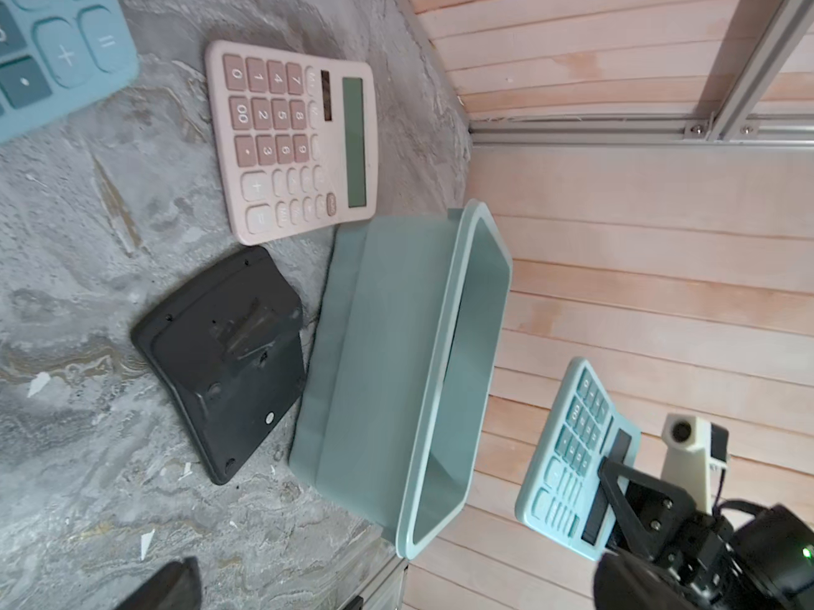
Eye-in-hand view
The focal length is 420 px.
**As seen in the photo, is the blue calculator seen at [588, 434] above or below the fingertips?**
Above.

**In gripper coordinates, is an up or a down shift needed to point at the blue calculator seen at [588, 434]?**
Down.

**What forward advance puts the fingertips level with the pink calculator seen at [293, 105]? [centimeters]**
27.8 cm.

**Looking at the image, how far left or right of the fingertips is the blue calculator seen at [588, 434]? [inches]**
Right by 6.1 in.

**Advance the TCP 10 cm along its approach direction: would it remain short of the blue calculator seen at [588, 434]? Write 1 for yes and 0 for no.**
1

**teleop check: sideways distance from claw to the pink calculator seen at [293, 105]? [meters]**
Left by 0.075 m.

